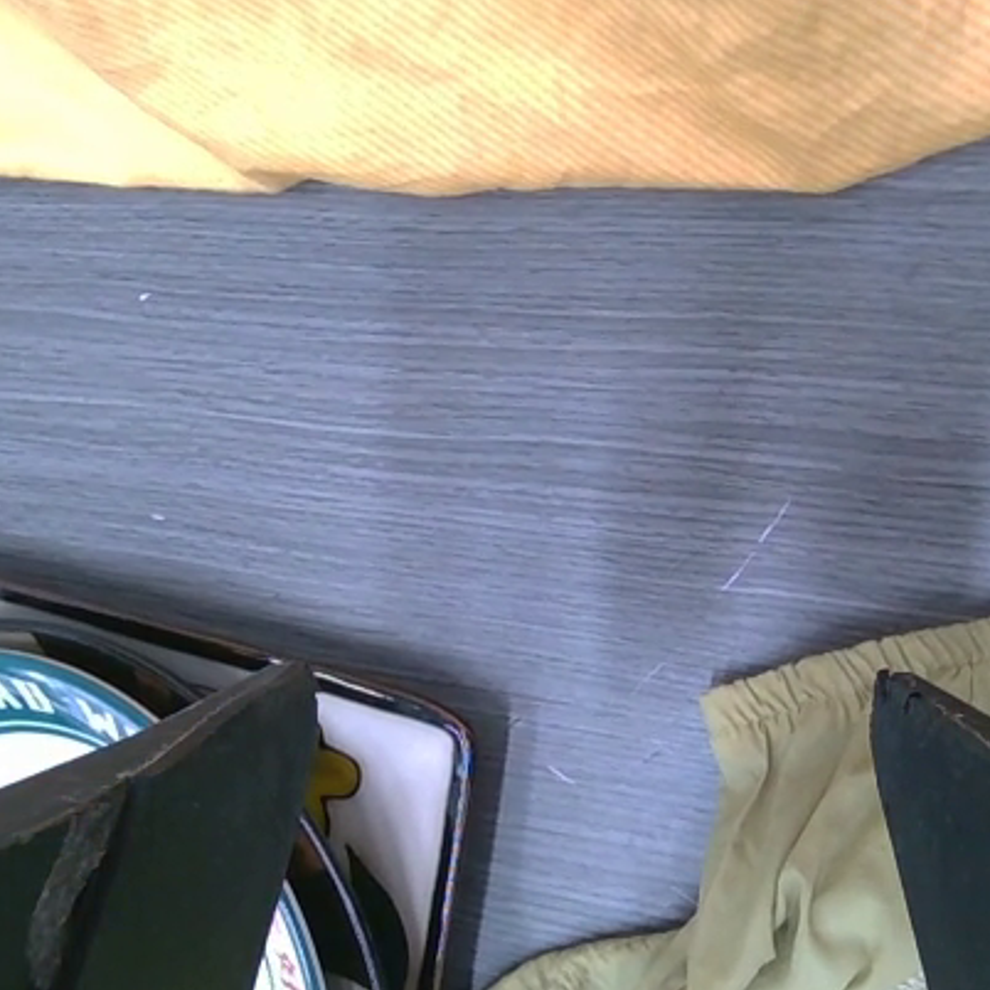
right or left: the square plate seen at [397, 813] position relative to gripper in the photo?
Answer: Left.
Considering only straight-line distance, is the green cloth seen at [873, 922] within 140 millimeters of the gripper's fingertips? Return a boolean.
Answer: True
